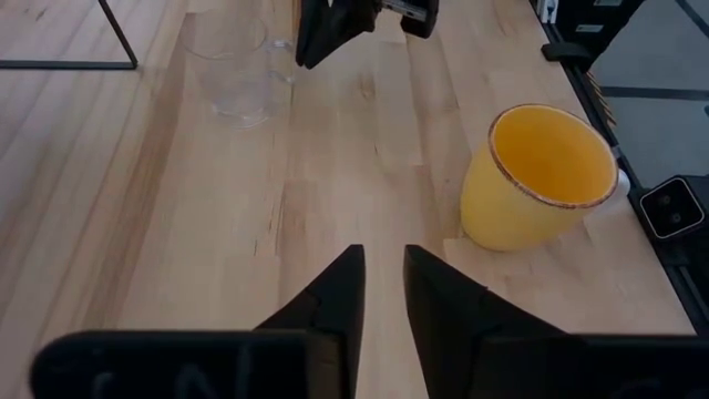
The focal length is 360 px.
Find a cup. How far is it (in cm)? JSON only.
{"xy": [545, 175], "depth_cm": 29.0}
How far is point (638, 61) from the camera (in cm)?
193.5
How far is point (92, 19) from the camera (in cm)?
43.5
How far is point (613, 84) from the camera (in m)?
1.81
